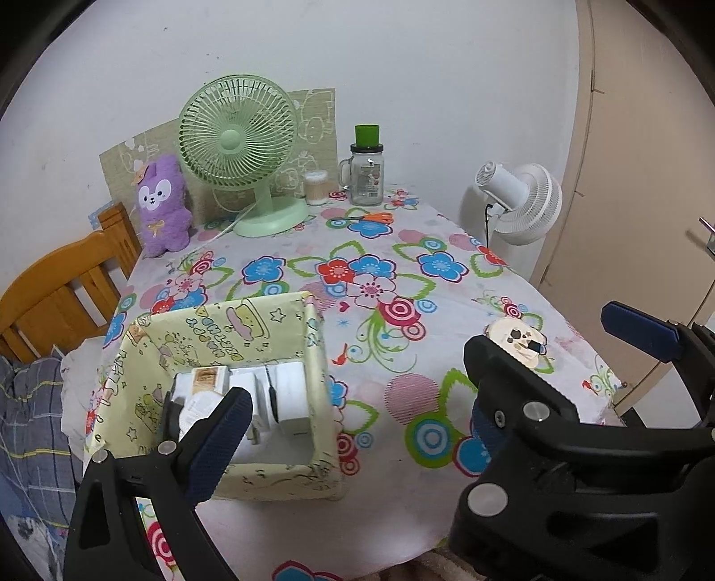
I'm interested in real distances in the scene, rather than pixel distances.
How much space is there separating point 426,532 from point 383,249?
41.2 centimetres

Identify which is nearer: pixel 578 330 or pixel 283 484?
pixel 283 484

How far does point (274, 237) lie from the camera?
19.91 inches

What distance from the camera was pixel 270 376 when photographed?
0.27 meters

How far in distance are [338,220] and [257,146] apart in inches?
9.29

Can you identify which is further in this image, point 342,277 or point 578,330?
point 578,330

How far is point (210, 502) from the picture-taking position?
0.589 feet

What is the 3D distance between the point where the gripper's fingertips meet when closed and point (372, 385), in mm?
152

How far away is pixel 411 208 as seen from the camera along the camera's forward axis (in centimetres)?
58.9

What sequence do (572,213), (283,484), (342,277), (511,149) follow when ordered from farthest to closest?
1. (572,213)
2. (511,149)
3. (342,277)
4. (283,484)

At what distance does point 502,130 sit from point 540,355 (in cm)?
83.0

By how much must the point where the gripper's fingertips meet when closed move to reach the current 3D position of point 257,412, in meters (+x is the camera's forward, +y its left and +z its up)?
(0.075, 0.085, -0.048)

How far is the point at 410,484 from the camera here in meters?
0.20

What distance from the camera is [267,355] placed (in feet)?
0.87

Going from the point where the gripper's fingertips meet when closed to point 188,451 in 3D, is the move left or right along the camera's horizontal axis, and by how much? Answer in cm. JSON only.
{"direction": "left", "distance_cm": 5.4}

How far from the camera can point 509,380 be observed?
0.227 ft

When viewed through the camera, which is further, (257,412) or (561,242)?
(561,242)

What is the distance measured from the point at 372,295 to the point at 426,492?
0.842 feet

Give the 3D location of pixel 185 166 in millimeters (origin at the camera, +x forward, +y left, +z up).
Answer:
(365, 312, 261)

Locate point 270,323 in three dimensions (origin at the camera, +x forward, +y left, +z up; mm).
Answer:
(241, 82, -10)

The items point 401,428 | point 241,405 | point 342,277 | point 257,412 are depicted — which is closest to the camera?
point 241,405

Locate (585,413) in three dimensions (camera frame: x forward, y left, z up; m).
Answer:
(0.226, -0.265, -0.118)

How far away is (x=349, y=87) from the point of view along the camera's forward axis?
19.69 inches

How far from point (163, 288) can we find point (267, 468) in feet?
1.42

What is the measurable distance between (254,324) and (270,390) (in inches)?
2.48

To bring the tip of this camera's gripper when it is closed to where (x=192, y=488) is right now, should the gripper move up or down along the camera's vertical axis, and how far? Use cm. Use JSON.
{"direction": "down", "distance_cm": 1.9}

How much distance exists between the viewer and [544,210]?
60.7cm
